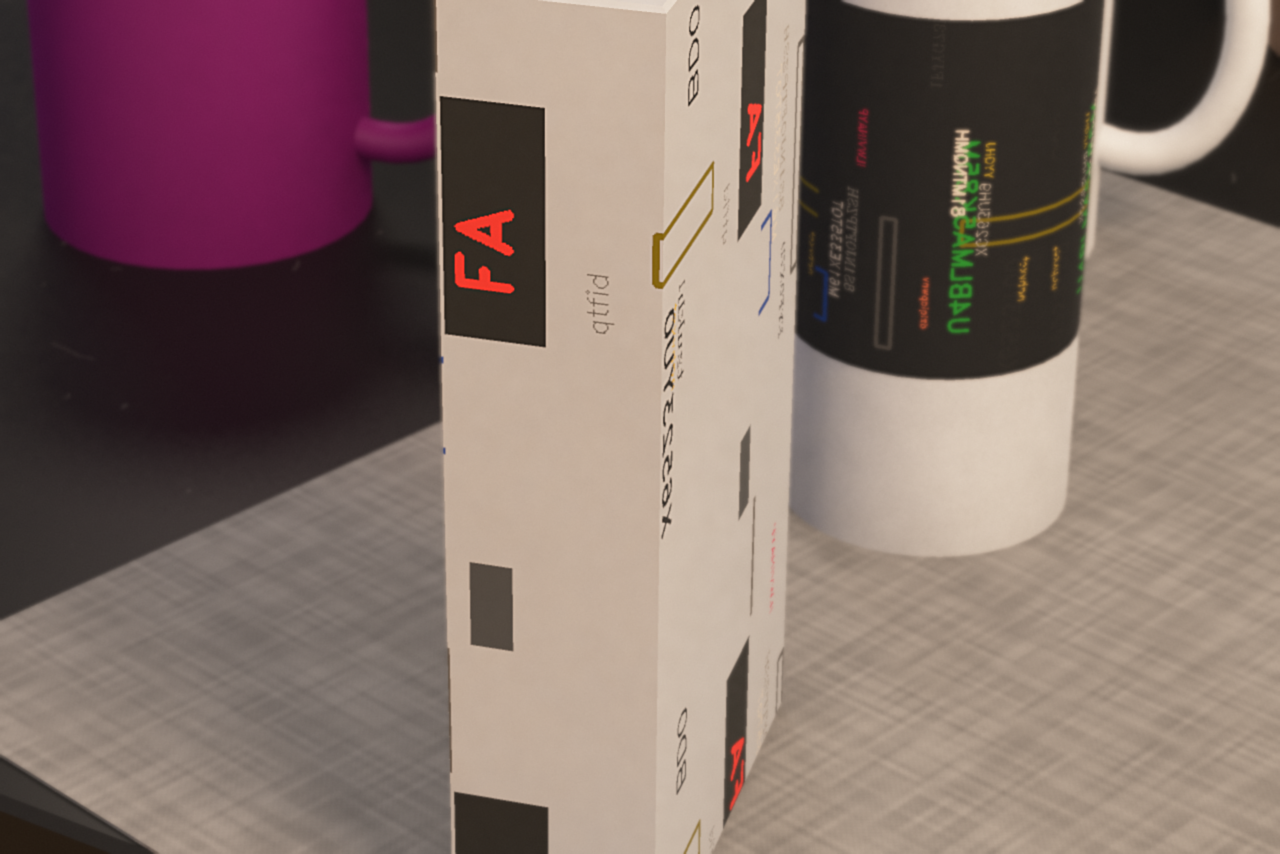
Q: please estimate depth for the spot at (372, 78)
(Unit: cm)
A: roughly 89.8 cm
Q: How much distance lies between the spot at (823, 42) and the spot at (754, 746), point to point, in cm?
A: roughly 13.7 cm
Q: What's the range from the camera to the spot at (823, 42), in cm?
A: roughly 62.6 cm
Q: Could you figure out which of the spot at (227, 600) and the spot at (547, 731) is farther away?
A: the spot at (227, 600)
Q: Please report the distance between the lens and the spot at (756, 487). (Unit: cm)
A: roughly 56.2 cm
Q: what is distance of the spot at (866, 110) to the camera
(Unit: cm)
A: roughly 62.3 cm
Q: What's the depth to the spot at (754, 746), in cm?
A: roughly 59.1 cm
Q: Between the spot at (547, 731) and the spot at (756, 487), what's the distance, in cm?
A: roughly 6.8 cm
